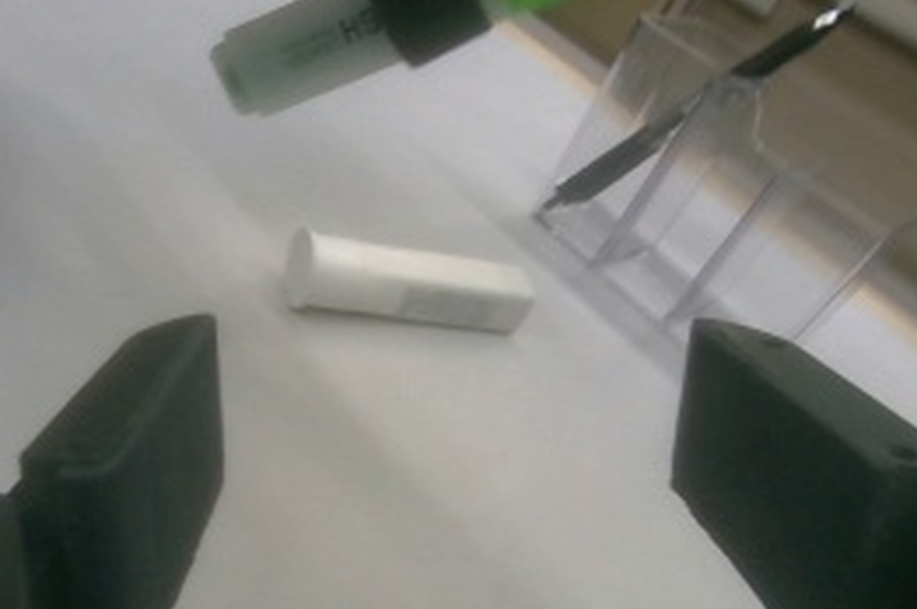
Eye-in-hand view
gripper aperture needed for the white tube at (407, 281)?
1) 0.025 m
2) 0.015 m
1) 0.025 m
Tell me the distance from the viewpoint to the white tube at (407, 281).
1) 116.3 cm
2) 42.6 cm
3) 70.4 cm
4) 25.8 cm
4) 25.8 cm
